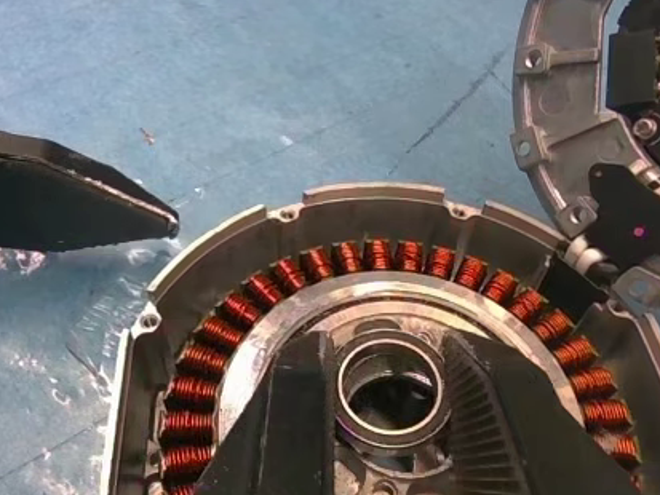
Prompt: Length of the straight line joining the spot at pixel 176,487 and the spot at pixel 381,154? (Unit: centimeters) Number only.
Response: 11.5

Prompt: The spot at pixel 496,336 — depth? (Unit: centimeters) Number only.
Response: 11.2

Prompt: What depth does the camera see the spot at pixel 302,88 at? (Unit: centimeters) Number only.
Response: 20.1

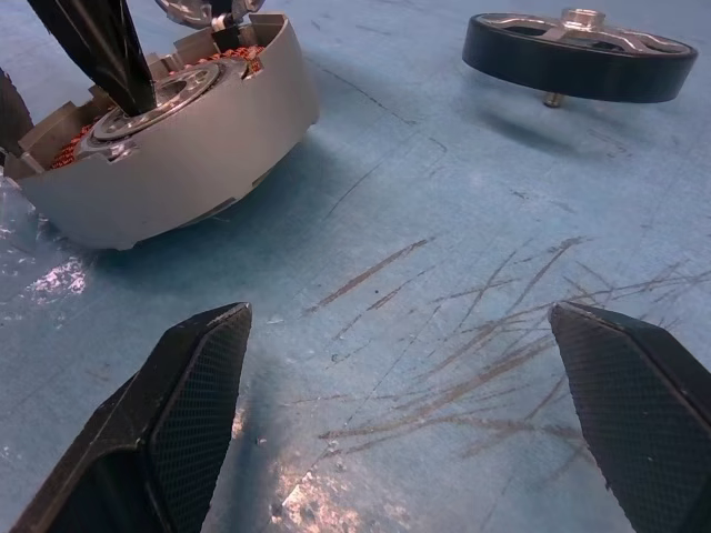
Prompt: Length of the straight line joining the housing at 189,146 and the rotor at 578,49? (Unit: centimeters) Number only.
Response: 12.6

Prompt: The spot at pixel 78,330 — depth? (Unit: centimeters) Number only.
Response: 12.5

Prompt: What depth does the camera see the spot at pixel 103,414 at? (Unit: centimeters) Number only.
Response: 6.1

